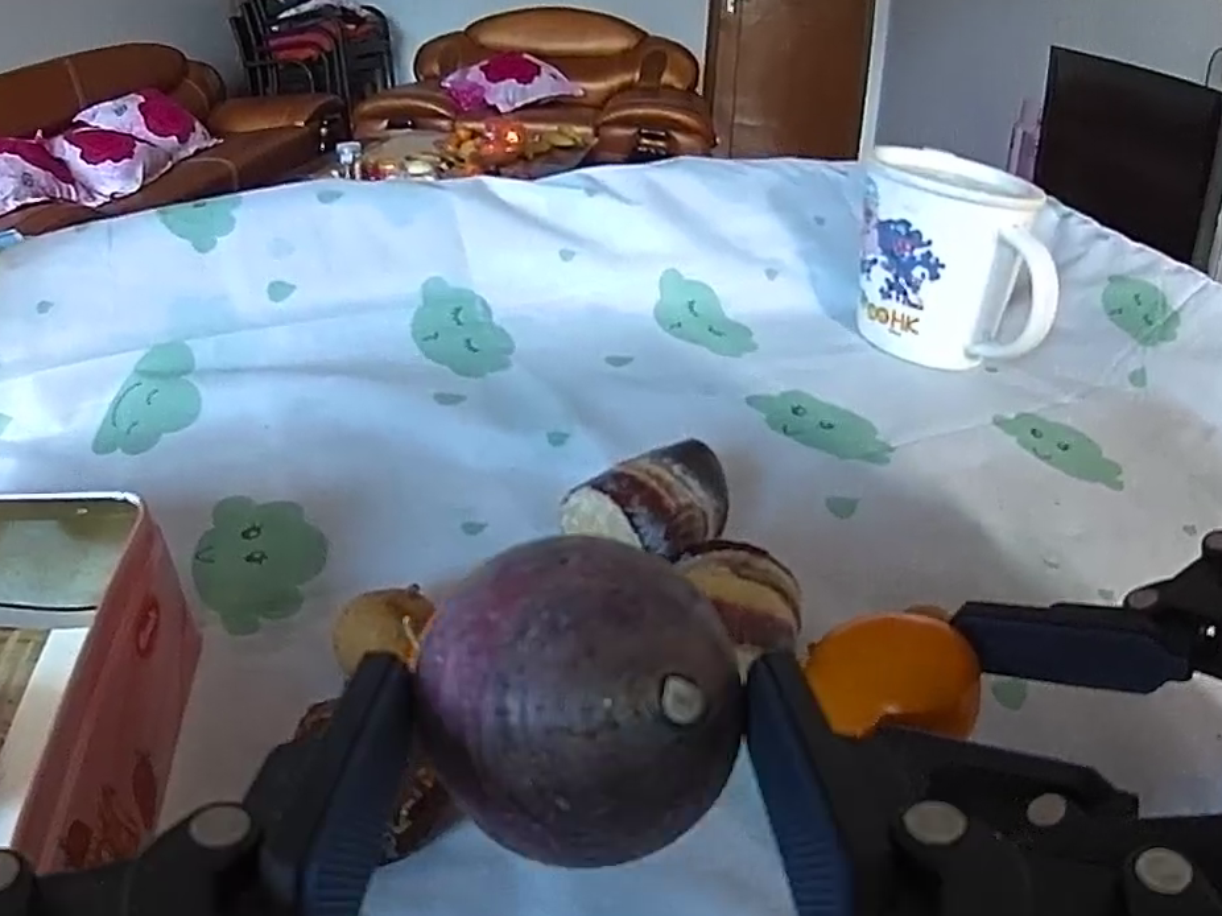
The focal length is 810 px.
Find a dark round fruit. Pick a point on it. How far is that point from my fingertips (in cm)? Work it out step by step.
Where the fingertips would meet: pixel (577, 675), depth ≈ 13.1 cm
Dark round fruit: pixel (582, 714), depth ≈ 9.9 cm
Forward = object depth - fingertip depth = 9.9 - 13.1 = -3.2 cm
Right of the fingertips ≈ 0.1 cm
Down from the fingertips ≈ -0.3 cm
Total distance = √(forward² + right² + down²) = √((-3.2)² + 0.1² + (-0.3)²) = 3.2 cm
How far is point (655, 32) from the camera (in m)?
3.74
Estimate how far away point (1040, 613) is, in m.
0.15
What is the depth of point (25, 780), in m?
0.16
